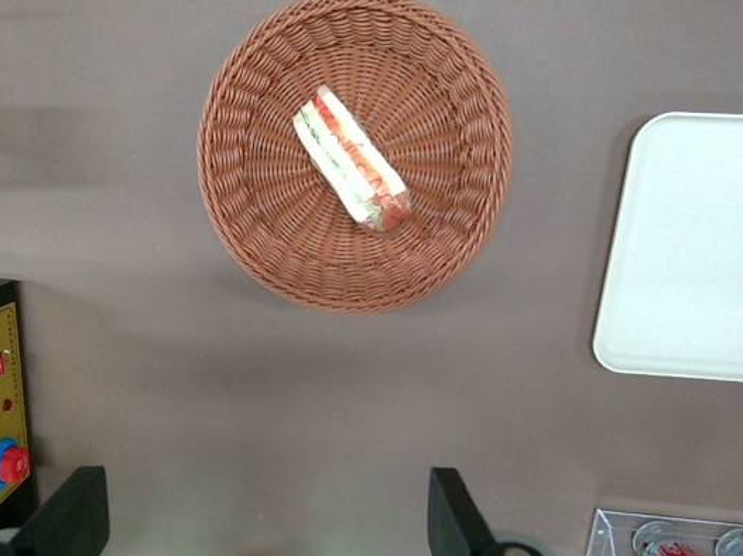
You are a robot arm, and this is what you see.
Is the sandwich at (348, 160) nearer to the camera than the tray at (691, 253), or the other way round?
The sandwich.

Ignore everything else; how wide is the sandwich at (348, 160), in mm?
Approx. 49 millimeters.

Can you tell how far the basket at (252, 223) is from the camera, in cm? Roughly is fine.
Approx. 57 centimeters.

